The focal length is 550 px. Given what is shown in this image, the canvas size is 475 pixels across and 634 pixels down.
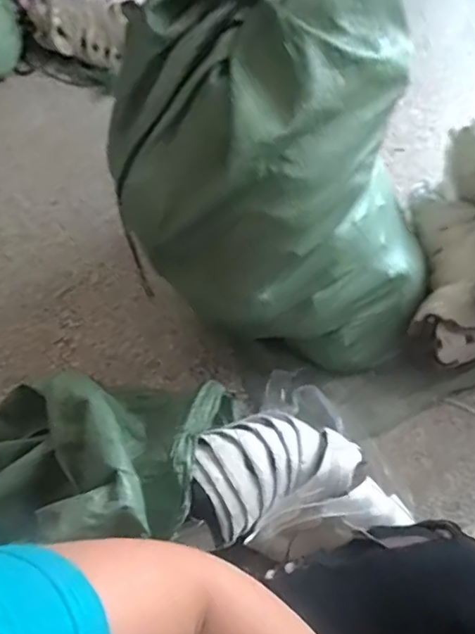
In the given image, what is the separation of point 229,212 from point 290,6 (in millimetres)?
253

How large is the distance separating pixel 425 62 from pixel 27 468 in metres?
1.553

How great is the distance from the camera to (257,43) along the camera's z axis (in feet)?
2.582

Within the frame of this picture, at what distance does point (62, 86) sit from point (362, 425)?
1399 mm

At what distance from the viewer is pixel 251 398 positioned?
1074 millimetres

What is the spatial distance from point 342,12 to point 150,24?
0.876ft

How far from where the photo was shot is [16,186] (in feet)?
5.240

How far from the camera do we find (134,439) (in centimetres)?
98.0

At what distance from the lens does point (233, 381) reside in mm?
1124

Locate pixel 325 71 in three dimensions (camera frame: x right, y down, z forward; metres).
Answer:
(0.118, -0.304, 0.767)

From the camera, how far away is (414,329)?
1.013 metres

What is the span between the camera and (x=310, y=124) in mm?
781

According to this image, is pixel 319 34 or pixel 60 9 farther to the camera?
pixel 60 9

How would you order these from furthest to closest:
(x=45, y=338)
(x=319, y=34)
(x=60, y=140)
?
(x=60, y=140) > (x=45, y=338) > (x=319, y=34)

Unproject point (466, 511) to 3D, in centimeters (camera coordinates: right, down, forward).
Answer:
(39.6, 33.4, 86.9)

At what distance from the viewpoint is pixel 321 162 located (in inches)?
31.61

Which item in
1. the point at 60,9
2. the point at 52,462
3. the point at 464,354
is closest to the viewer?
the point at 52,462

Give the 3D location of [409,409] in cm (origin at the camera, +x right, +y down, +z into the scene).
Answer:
(32.9, 17.7, 100.1)

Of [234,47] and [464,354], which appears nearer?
[234,47]

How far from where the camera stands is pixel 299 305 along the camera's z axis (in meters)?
0.934

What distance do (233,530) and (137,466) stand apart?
207 mm

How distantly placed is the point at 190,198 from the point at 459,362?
0.565m

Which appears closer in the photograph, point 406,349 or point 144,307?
point 406,349
